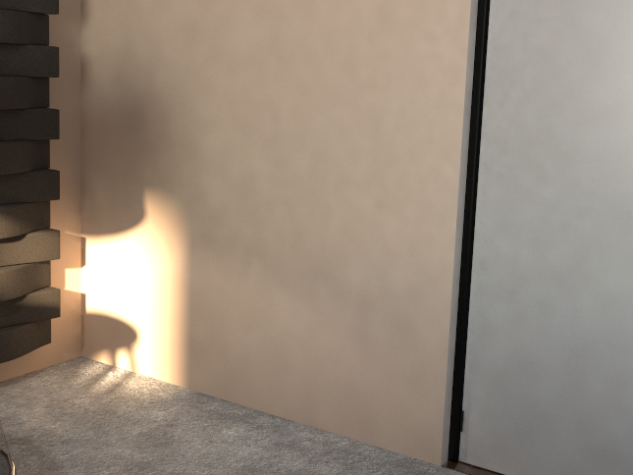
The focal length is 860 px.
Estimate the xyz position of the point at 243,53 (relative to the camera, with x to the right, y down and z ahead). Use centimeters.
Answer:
(-22, -56, 264)

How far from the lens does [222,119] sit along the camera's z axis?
2.73 metres

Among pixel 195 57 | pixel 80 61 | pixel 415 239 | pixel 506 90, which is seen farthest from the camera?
pixel 80 61

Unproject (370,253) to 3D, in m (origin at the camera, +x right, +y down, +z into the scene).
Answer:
(0.15, 0.05, 2.47)

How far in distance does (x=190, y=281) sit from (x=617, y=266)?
4.64 feet

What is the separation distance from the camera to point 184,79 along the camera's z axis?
280cm

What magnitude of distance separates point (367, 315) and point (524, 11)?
96cm

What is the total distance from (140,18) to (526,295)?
5.08 feet

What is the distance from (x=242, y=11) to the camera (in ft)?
8.61

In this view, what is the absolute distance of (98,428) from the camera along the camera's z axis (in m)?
2.66

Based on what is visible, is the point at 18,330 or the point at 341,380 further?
the point at 18,330

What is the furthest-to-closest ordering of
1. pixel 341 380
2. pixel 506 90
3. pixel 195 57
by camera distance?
pixel 195 57 > pixel 341 380 > pixel 506 90

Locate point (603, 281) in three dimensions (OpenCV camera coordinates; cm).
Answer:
(72, 11, 212)

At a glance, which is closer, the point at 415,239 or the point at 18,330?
the point at 415,239

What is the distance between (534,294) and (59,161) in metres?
1.71

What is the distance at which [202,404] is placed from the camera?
284cm

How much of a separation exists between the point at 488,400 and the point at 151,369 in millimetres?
1246

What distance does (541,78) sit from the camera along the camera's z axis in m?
2.14

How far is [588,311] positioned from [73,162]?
6.10ft

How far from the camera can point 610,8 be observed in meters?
2.01

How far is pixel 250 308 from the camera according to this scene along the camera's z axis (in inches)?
109

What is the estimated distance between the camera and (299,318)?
265 cm

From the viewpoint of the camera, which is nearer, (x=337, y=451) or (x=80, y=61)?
(x=337, y=451)
